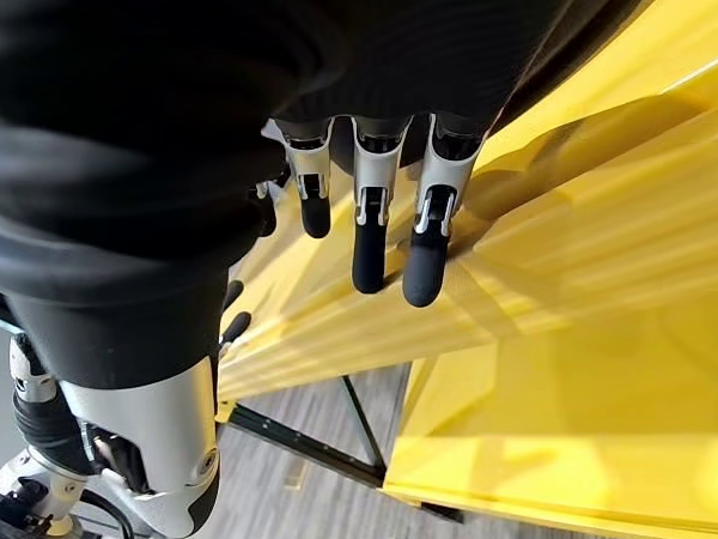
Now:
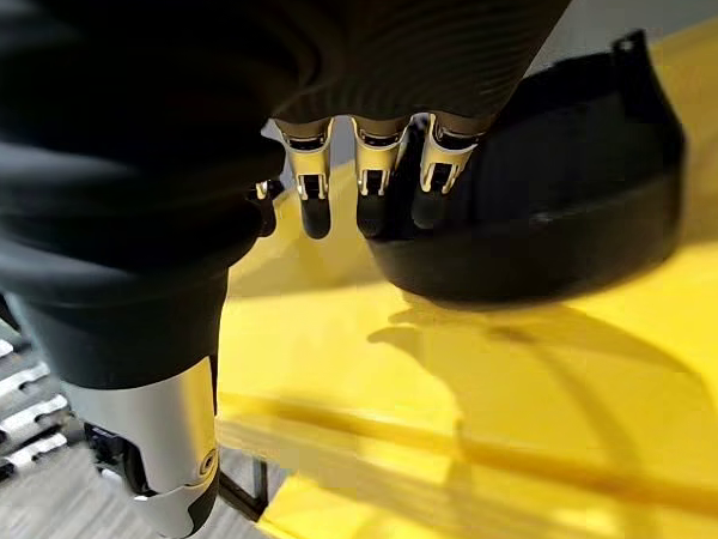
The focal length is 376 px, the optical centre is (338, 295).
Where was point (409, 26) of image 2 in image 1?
on the gripper
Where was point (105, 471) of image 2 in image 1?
on the gripper
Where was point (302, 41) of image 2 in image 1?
on the gripper
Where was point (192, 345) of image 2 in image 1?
on the gripper
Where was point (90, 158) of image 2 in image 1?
on the gripper
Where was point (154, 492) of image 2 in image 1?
on the gripper
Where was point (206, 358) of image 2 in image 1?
on the gripper
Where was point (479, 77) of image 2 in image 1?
on the gripper
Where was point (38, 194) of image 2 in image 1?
on the gripper
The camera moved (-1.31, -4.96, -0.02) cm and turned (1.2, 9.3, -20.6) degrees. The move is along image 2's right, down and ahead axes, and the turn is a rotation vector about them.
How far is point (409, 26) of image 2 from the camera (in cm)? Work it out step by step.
Match in image 1: it moves with the camera, so can't triangulate
Estimated depth ~ 6.0 cm
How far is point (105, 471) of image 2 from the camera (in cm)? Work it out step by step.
Match in image 1: it moves with the camera, so can't triangulate
Estimated depth ~ 7.4 cm
